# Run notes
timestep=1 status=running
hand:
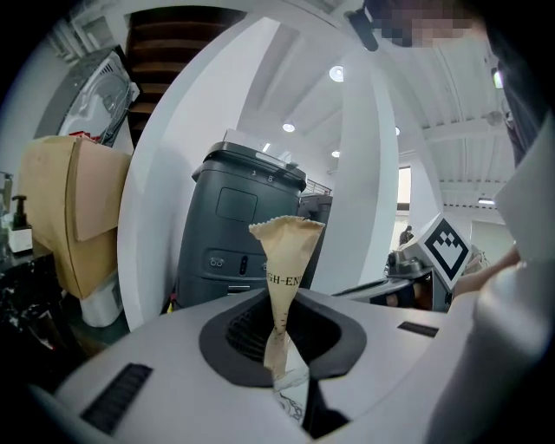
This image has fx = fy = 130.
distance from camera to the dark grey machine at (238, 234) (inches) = 21.0
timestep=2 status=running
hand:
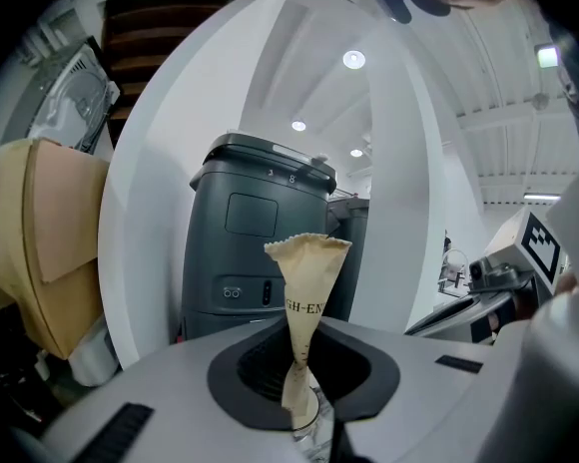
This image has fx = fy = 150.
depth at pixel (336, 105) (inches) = 160.6
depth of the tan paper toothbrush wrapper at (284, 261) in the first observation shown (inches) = 3.3
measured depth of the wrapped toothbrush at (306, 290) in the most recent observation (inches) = 3.2
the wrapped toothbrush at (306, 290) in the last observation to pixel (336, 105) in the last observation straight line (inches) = 235.5
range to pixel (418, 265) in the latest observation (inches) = 13.5
